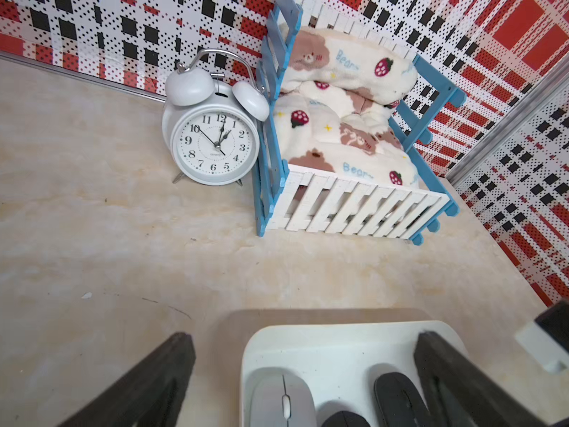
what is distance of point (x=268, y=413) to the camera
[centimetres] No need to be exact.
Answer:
19 centimetres.
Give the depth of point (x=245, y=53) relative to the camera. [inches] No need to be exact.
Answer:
Its depth is about 18 inches.
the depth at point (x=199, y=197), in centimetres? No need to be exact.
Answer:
Point (x=199, y=197) sits about 33 centimetres away.
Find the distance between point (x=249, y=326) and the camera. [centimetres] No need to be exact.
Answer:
It's roughly 25 centimetres from the lens.
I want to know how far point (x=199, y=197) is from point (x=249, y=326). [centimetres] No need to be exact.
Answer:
17 centimetres or so.
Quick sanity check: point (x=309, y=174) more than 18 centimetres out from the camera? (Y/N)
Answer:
Y
